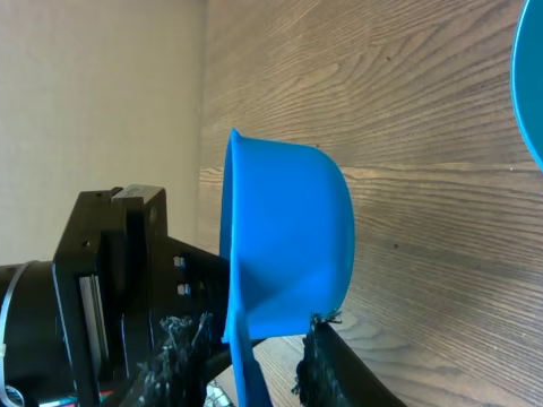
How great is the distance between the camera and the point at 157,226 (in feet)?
0.581

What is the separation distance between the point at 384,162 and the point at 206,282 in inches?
10.04

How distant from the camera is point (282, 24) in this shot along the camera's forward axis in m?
0.528

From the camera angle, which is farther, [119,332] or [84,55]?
[84,55]

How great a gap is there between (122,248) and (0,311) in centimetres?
4.4

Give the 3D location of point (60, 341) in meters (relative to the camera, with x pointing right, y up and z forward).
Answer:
(-0.071, -0.047, 0.121)

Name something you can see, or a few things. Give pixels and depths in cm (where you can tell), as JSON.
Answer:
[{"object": "small blue plastic scoop", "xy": [286, 249], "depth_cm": 12.3}, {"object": "handle", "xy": [244, 379]}]

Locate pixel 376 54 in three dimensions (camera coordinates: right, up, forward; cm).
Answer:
(10.6, 15.1, 37.4)

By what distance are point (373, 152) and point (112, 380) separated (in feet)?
1.038

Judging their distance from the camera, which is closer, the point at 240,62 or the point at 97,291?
the point at 97,291

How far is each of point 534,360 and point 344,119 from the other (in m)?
0.275

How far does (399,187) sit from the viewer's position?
1.137 feet

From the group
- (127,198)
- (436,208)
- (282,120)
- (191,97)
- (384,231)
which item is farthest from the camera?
(191,97)

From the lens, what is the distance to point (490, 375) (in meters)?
0.274

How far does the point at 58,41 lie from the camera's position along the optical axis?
0.653 m

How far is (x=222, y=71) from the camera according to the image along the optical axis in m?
0.715

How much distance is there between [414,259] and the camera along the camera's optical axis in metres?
0.332

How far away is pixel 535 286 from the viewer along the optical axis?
25.0 cm
